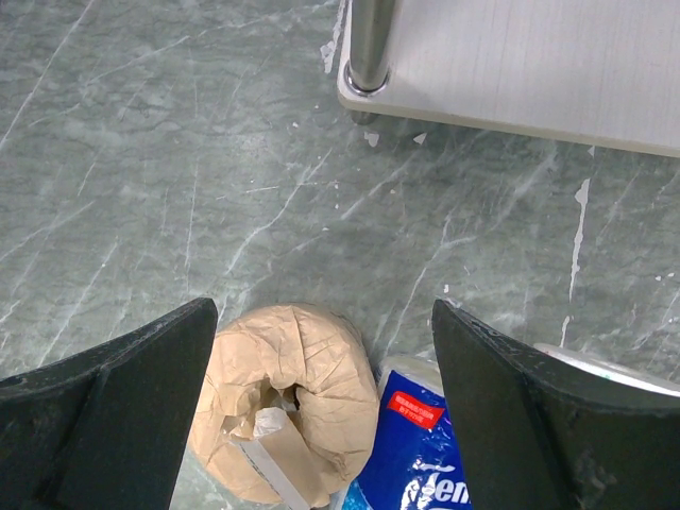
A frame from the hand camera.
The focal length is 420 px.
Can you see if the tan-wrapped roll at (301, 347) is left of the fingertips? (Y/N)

Y

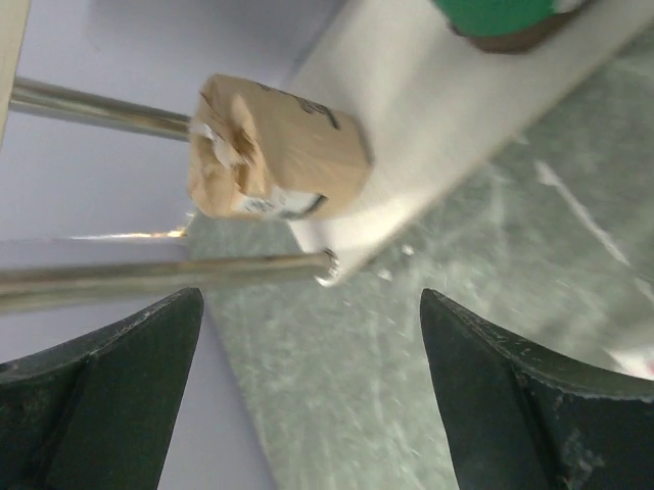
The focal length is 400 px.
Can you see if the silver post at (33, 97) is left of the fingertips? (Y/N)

Y

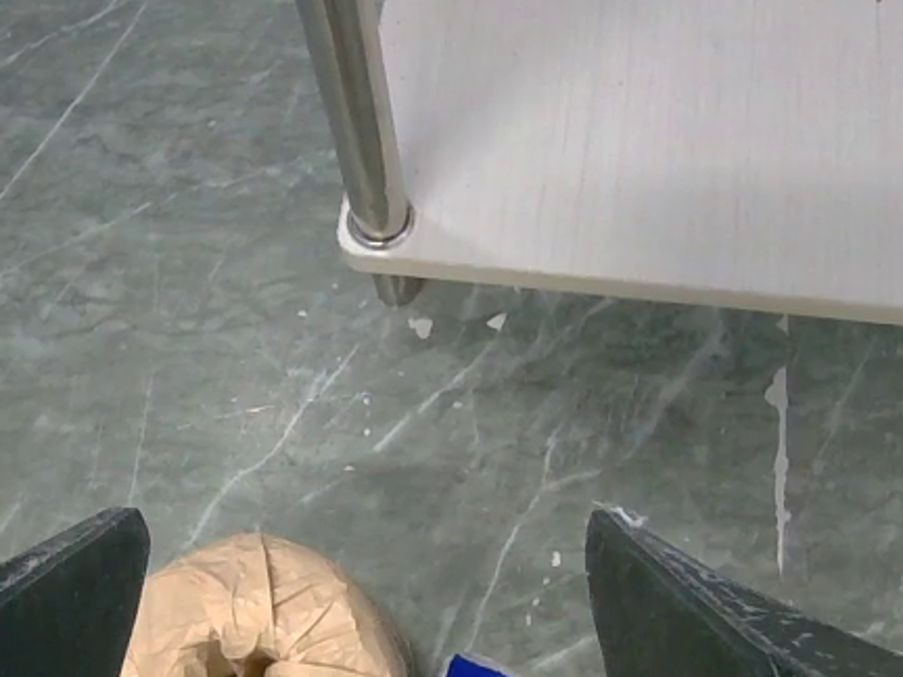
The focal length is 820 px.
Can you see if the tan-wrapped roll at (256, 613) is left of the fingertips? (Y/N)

Y

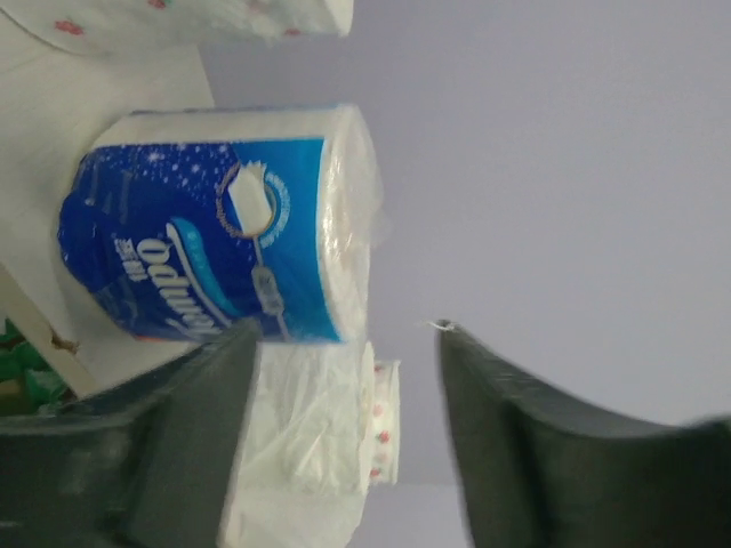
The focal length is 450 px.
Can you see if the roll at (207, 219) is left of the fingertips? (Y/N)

Y

